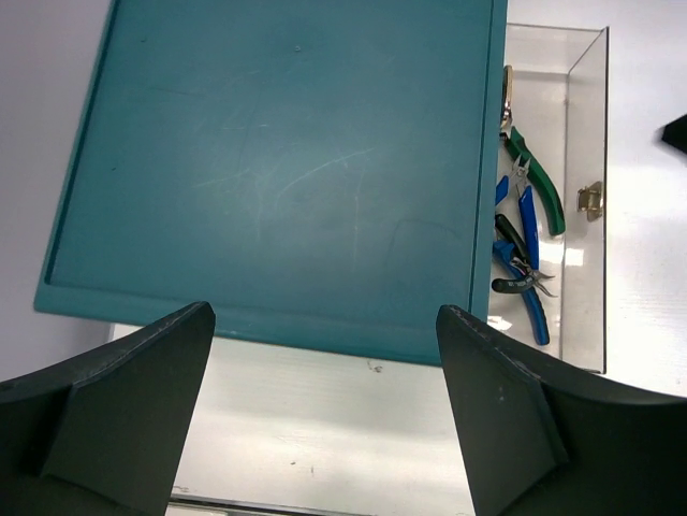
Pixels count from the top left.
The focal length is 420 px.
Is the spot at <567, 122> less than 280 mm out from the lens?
No.
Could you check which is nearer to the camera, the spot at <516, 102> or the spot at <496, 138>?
The spot at <496, 138>.
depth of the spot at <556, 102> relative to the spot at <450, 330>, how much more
About 315 mm.
